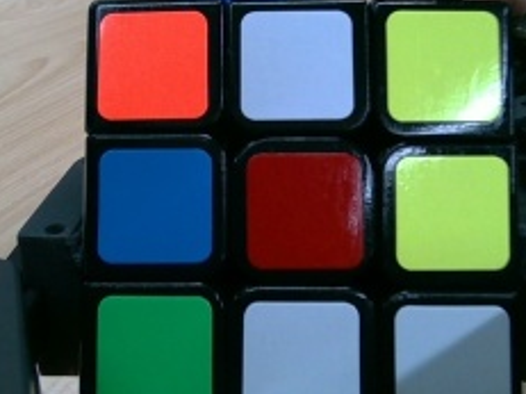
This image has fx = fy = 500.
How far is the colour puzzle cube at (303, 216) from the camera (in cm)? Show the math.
Real span: about 6.1 cm
Opposite edges: (85, 216), (515, 216)
Span in the image = 515 - 85 = 430 px
Distance = focal length * real span / span in the image = 500 * 6.1 / 430 = 7.1 cm
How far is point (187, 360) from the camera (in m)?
0.069
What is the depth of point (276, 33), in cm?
7.2
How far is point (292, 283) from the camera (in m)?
0.070
